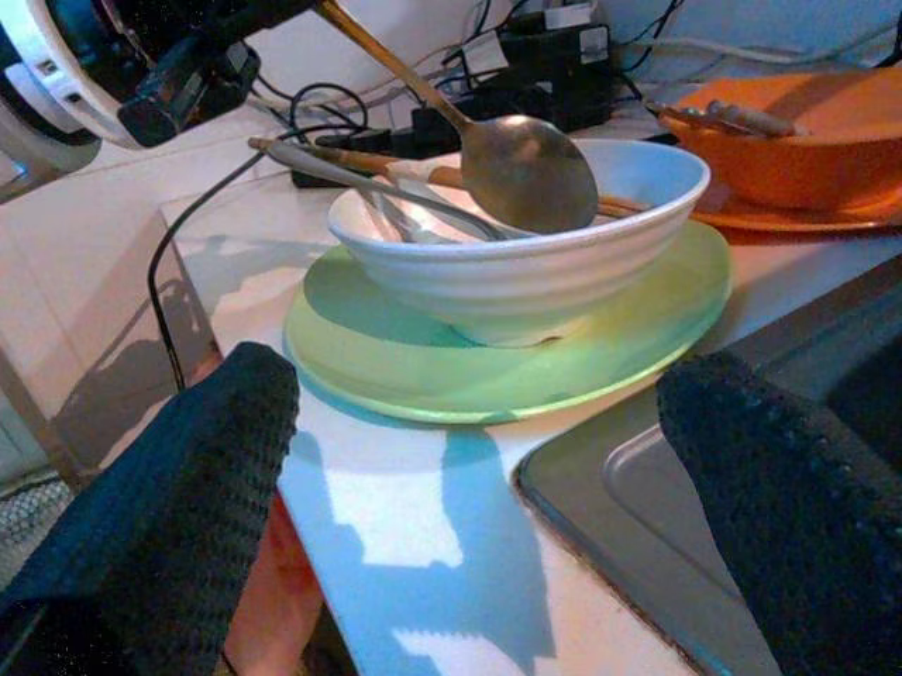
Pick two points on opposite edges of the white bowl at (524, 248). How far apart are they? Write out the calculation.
Real size: about 11.7 cm
Opposite edges: (375, 282), (690, 212)
Size in pixels = sqrt((690 - 375)^2 + (282 - 212)^2) = 323 px
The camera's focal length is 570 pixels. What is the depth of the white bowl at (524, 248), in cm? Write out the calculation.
Distance from the camera = focal length * real size / size in pixels = 570 * 11.7 / 323 = 20.6 cm
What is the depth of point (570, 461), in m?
0.185
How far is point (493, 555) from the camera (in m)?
0.162
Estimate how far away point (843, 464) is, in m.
0.063
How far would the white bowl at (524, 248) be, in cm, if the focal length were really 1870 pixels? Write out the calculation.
Distance from the camera = focal length * real size / size in pixels = 1870 * 11.7 / 323 = 67.7 cm
